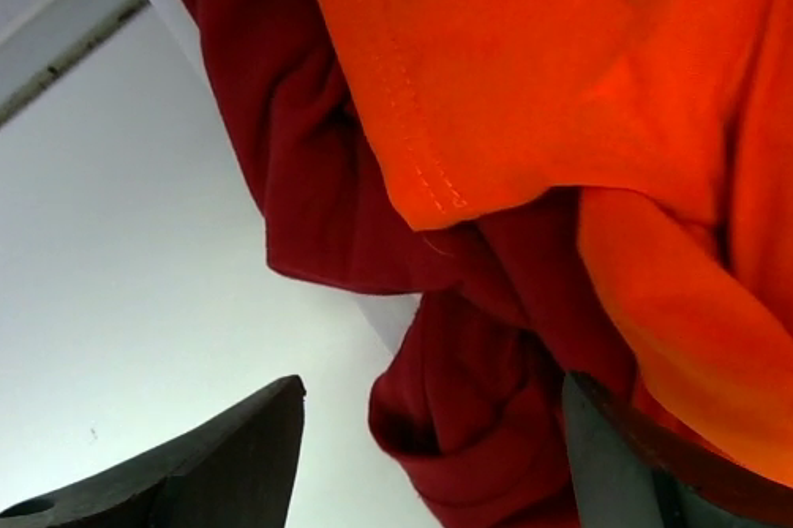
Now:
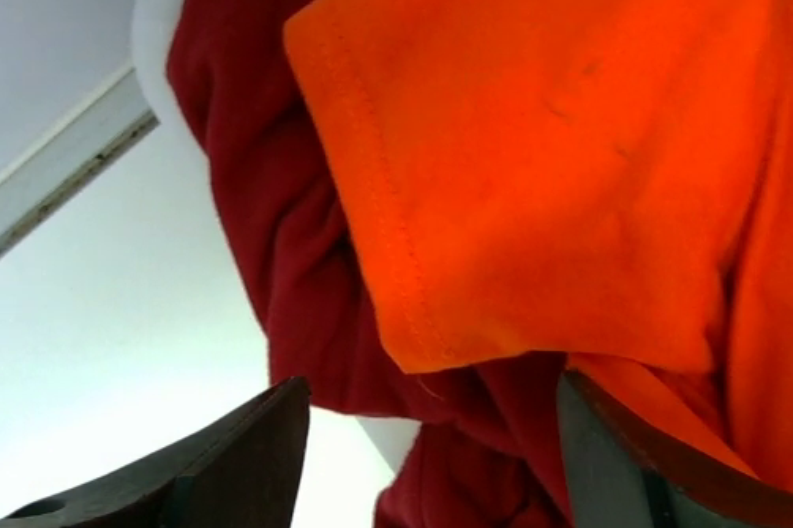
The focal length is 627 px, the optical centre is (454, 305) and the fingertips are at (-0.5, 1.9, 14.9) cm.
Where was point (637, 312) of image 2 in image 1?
[648, 150]
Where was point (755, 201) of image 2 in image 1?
[757, 51]
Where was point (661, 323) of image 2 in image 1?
[670, 160]
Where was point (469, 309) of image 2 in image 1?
[480, 160]
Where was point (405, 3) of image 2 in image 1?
out of view
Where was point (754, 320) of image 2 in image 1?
[755, 162]
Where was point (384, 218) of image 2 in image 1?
[388, 78]
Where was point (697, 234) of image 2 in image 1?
[707, 71]
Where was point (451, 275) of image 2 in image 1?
[459, 129]
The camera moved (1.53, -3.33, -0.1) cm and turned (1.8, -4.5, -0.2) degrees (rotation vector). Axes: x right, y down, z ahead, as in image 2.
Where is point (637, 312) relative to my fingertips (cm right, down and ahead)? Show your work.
In image 1: (648, 150)
Lens distortion: small
Without the rotation = (648, 150) rotated by (-1.8, 4.5, 0.2) degrees = (702, 168)
Disparity in y = 168 − 312 = -144 px
Pixels from centre = 168 − 305 = -137 px
Depth = (focal length × move down − pixels from centre × move ahead) / disparity = (627 × (-3.33) − (-137) × (-0.1)) / (-144) = (-2087.91 − 13.7) / (-144) = -2101.61 / (-144) = 14.6 cm
Right of the camera = (x − centre x) × depth / focal length = (637 − 454) × 14.6 / 627 = 4.3 cm
Down from the camera = (y − centre y) × depth / focal length = (312 − 305) × 14.6 / 627 = 0.2 cm
From the fingertips = (right, down, depth) − fingertips = (4.3, 0.2, 14.6) − (-0.5, 1.9, 14.9) = (4.8, -1.7, -0.3) cm
Between the fingers? maybe
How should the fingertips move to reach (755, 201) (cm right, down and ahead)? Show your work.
In image 1: (757, 51)
Lens distortion: small
Without the rotation = (757, 51) rotated by (-1.8, 4.5, 0.2) degrees = (817, 65)
Disparity in y = 65 − 201 = -136 px
Pixels from centre = 65 − 305 = -240 px
Depth = (focal length × move down − pixels from centre × move ahead) / disparity = (627 × (-3.33) − (-240) × (-0.1)) / (-136) = (-2087.91 − 24) / (-136) = -2111.91 / (-136) = 15.5 cm
Right of the camera = (x − centre x) × depth / focal length = (755 − 454) × 15.5 / 627 = 7.4 cm
Down from the camera = (y − centre y) × depth / focal length = (201 − 305) × 15.5 / 627 = -2.6 cm
From the fingertips = (right, down, depth) − fingertips = (7.4, -2.6, 15.5) − (-0.5, 1.9, 14.9) = (7.9, -4.5, 0.6) cm
Between the fingers? no
